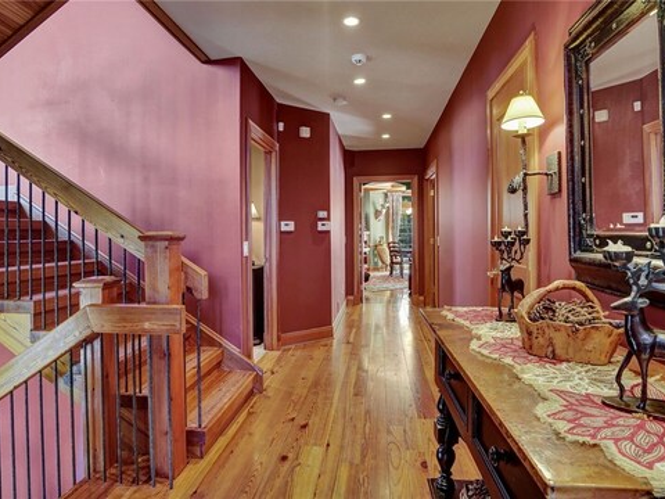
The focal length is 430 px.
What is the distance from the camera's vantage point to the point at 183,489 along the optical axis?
2.01m

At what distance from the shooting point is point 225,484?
6.72ft

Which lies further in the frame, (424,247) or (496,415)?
(424,247)

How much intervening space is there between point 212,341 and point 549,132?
2694 mm

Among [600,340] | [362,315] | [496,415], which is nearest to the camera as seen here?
[496,415]

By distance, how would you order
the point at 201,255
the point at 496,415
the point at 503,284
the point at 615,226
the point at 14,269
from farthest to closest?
the point at 201,255
the point at 14,269
the point at 503,284
the point at 615,226
the point at 496,415

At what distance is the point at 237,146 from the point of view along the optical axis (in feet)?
11.2

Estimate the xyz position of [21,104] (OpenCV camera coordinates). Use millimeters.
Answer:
(-2881, -1340, 3794)

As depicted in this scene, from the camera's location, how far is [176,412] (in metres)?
2.13

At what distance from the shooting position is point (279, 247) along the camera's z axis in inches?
181

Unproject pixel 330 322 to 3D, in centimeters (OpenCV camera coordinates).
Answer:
(-3, 86, 510)

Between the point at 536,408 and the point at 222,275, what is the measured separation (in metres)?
2.94

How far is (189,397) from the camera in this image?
2.69 metres

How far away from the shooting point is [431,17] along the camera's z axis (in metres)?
2.91

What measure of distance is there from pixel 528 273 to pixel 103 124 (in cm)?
351

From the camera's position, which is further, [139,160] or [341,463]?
[139,160]

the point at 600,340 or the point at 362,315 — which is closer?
the point at 600,340

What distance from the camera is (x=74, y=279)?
3.26 meters

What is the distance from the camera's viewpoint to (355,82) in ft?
13.6

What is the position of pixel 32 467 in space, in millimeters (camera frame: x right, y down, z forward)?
(-2365, 1718, 3235)

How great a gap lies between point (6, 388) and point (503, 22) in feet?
11.0

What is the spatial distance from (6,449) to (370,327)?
12.9 feet

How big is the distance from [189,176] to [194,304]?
1063mm
